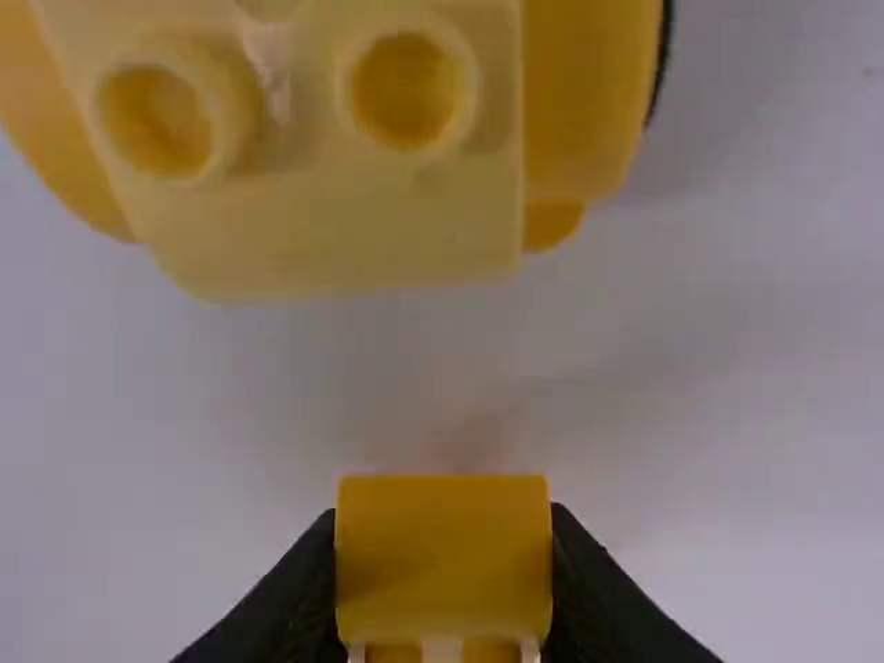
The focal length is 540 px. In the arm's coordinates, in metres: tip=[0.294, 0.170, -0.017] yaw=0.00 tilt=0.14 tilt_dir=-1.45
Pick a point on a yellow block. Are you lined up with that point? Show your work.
Yellow block: at (444, 532)
Spot straight below the gripper: (447, 536)
Gap right in the picture ≈ -0.001 m
Gap up in the picture ≈ 0.015 m
Picture right, in the arm's axes = (cos(yaw), sin(yaw)) = (cos(0.00), sin(0.00)) = (1.000, 0.000)
Picture up, in the arm's axes = (-sin(yaw), cos(yaw)) = (0.000, 1.000)
Move = gap right * picture right + gap up * picture up = -0.001 * (1.000, 0.000) + 0.015 * (0.000, 1.000) = (-0.001, 0.015) m
Target = tip + move = (0.294, 0.170) + (-0.001, 0.015) = (0.293, 0.185) m
Distance to move = sqrt((-0.001)^2 + 0.015^2) = 0.015 m
Lined up (within 0.02 m)? 0.015 < 0.02, so yes
